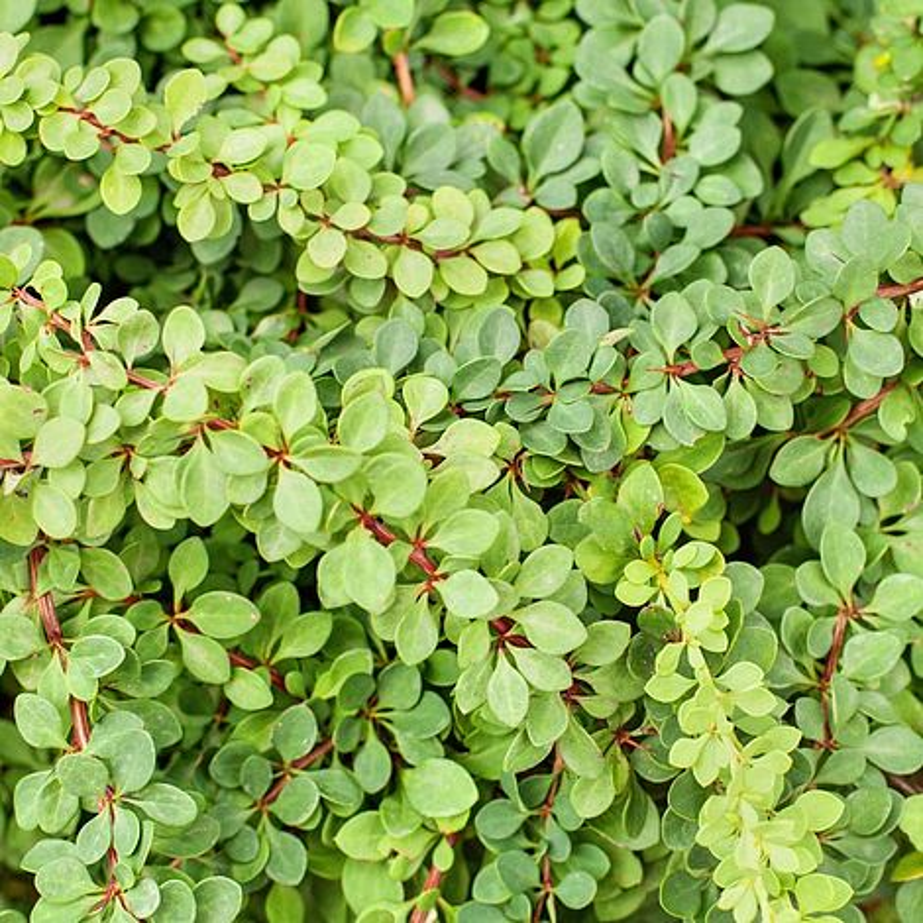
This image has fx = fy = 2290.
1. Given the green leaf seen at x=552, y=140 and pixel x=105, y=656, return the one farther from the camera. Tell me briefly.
The green leaf seen at x=552, y=140, I'd say.
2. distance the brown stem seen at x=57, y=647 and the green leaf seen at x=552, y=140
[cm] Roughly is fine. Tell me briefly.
About 17 cm.
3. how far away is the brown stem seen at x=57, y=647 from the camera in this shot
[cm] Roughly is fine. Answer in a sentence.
I'd say 48 cm.
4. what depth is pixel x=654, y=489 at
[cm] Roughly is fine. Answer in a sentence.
I'd say 48 cm.
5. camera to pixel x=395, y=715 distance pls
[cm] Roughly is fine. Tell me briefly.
Looks like 50 cm.
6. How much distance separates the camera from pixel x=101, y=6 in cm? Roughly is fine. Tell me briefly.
Maybe 55 cm.
